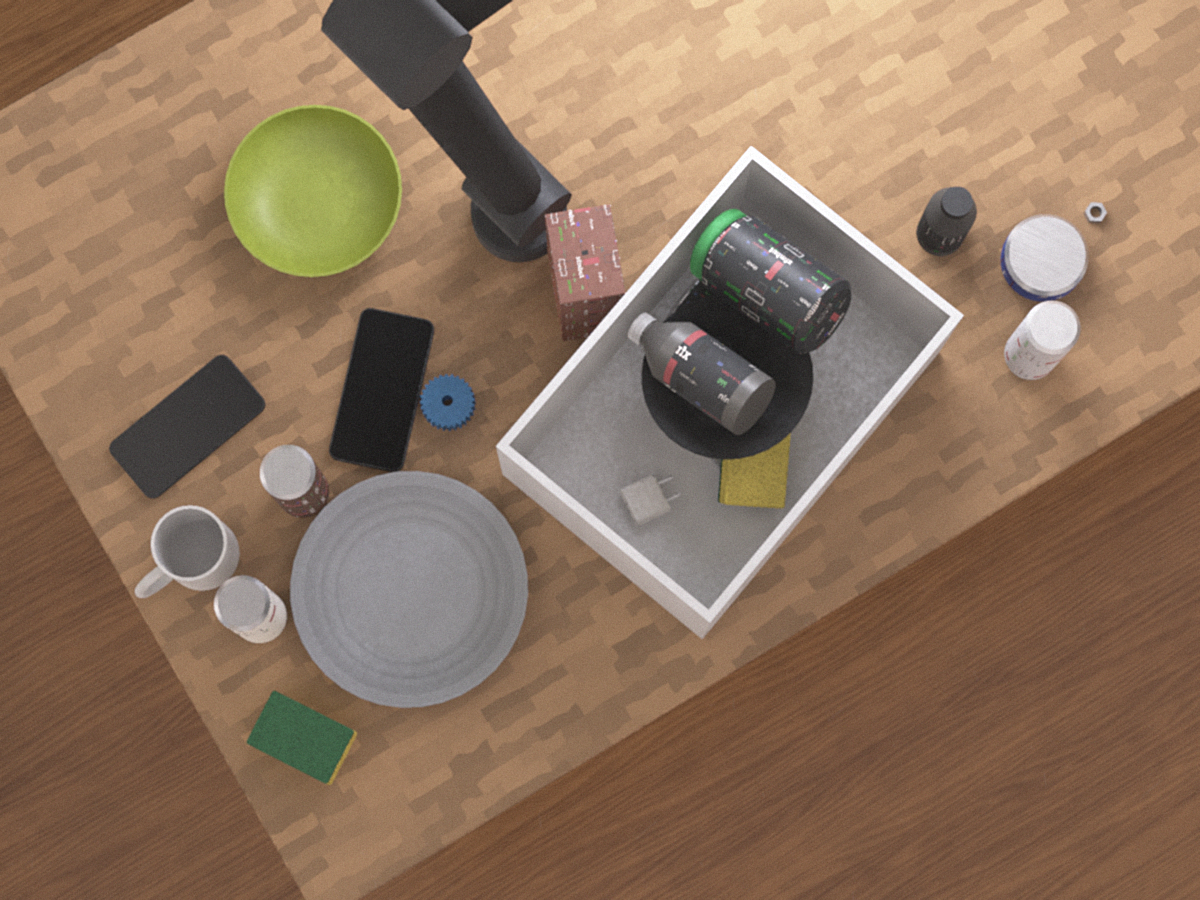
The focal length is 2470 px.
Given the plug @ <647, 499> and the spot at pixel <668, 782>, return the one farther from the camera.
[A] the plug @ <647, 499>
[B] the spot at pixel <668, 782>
[B]
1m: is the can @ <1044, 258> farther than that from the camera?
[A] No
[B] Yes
[B]
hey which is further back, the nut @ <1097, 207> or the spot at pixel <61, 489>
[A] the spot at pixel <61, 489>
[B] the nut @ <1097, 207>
[A]
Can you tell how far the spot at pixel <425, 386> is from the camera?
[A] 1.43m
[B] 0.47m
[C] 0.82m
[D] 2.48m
[D]
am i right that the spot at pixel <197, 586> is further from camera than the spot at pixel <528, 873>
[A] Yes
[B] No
[B]
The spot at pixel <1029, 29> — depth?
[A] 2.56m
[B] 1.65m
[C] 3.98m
[A]
